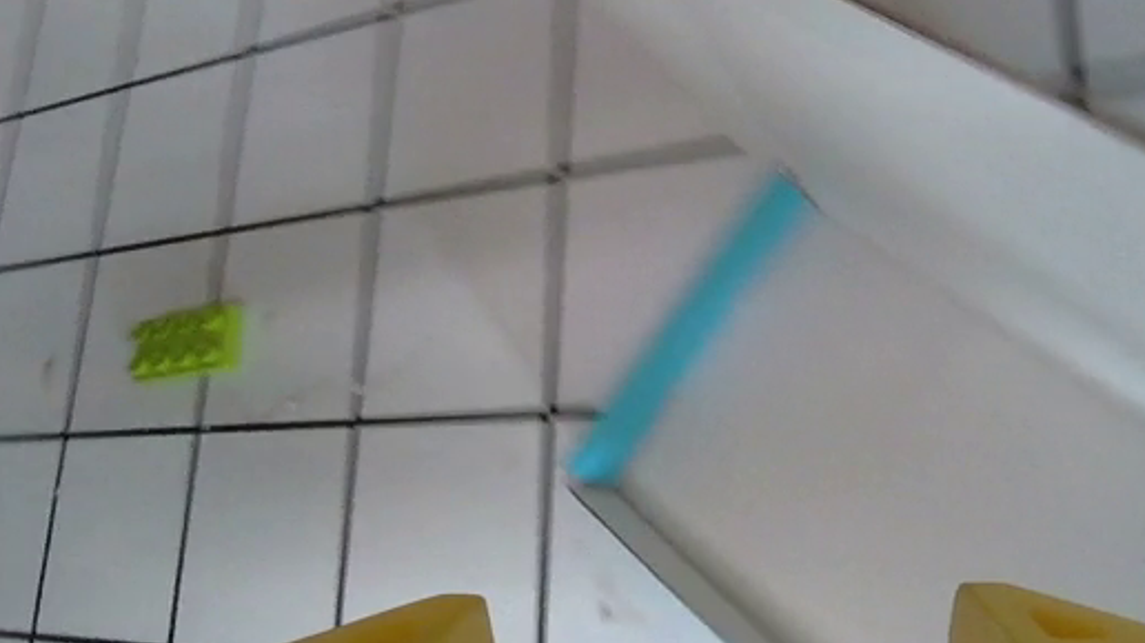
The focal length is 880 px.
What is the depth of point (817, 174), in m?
0.279
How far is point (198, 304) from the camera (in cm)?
43.9
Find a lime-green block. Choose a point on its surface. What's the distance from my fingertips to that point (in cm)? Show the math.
Where the fingertips would meet: pixel (717, 638), depth ≈ 9.3 cm
Lime-green block: pixel (185, 342), depth ≈ 42.3 cm
Ahead = object depth - fingertip depth = 42.3 - 9.3 = 33.0 cm
Right of the fingertips ≈ -25.2 cm
Down from the fingertips ≈ -2.1 cm
Distance = sqrt(ahead^2 + right^2 + down^2) = sqrt(33.0^2 + (-25.2)^2 + (-2.1)^2) = 41.6 cm
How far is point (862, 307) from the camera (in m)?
0.305
